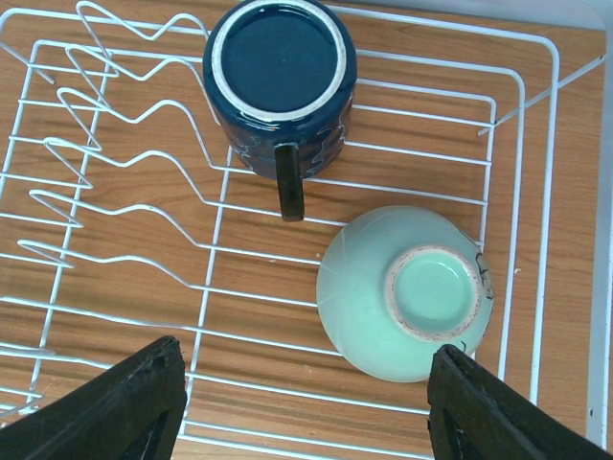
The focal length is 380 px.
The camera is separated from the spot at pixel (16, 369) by 28.5 centimeters.
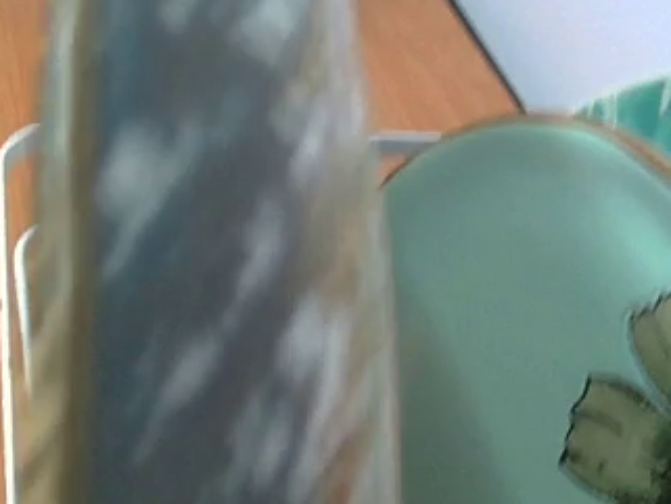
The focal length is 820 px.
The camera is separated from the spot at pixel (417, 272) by 24.8 centimeters.
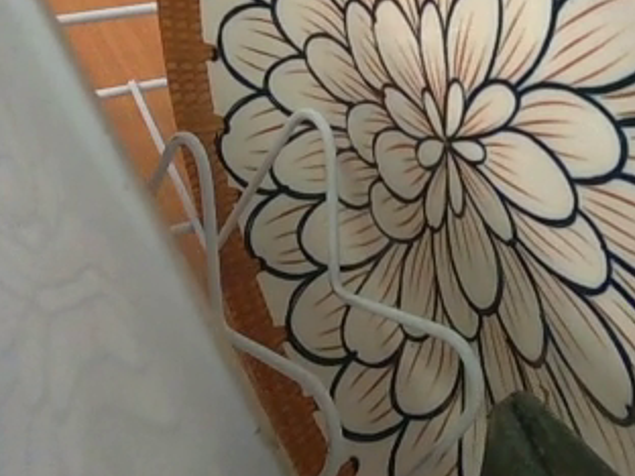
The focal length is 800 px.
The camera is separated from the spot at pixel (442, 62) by 14.5 centimeters.
